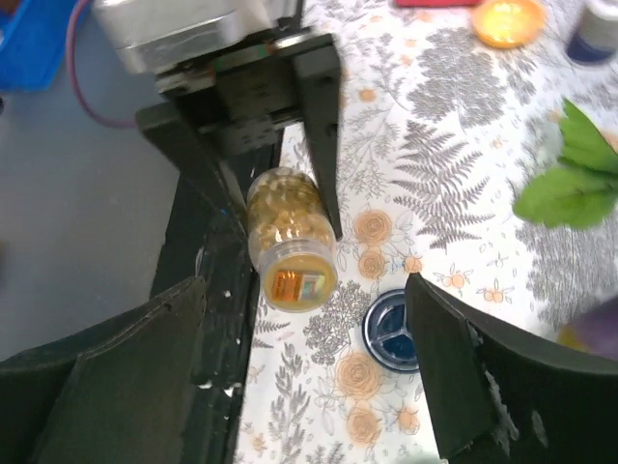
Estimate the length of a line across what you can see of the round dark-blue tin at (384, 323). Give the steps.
Actual size ~ 6.7 cm
Endpoints: (379, 295), (394, 371)
Size in pixels = sqrt((394 - 379)**2 + (371 - 295)**2) = 77 px
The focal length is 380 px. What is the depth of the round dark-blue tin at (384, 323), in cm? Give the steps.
Depth = focal length * actual size / size in pixels = 380 * 6.7 / 77 = 33.1 cm
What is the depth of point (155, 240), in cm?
45.5
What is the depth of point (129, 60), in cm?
12.4
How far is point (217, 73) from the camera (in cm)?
17.4
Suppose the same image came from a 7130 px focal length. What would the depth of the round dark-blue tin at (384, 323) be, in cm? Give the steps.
Depth = focal length * actual size / size in pixels = 7130 * 6.7 / 77 = 620.4 cm
